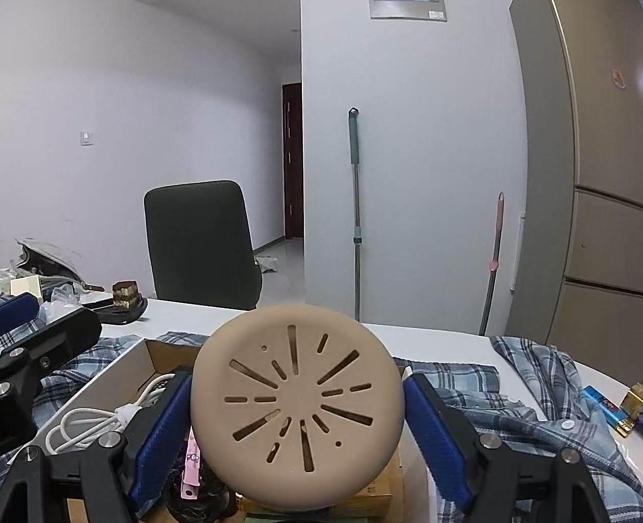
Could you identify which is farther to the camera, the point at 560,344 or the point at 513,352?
the point at 560,344

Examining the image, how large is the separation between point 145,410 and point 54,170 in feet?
6.138

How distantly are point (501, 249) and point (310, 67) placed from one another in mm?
1120

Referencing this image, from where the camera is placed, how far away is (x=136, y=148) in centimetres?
178.7

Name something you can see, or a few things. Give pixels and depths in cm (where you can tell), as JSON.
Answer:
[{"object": "pink hair clip", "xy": [192, 467], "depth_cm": 13.6}, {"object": "round beige slotted disc", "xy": [298, 411], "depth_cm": 9.9}, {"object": "plaid shirt", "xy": [527, 411]}]

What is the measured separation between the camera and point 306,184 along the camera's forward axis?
1.347 metres

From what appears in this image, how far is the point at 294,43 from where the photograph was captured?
9.707 ft

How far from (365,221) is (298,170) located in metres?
2.946

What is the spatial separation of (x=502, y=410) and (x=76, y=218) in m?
2.000

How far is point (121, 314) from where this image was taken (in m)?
0.384

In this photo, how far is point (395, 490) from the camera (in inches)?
6.15

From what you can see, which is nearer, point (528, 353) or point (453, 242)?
point (528, 353)

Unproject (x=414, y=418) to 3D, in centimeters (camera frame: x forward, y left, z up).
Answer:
(9.8, -3.4, -5.5)

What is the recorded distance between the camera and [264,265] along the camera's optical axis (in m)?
3.212

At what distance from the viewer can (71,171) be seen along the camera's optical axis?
1.311 metres

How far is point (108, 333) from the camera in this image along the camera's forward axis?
34.3cm

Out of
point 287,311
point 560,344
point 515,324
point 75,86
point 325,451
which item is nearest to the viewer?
point 325,451

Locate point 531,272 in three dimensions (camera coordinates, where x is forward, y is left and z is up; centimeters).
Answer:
(97.6, -78.3, -2.0)
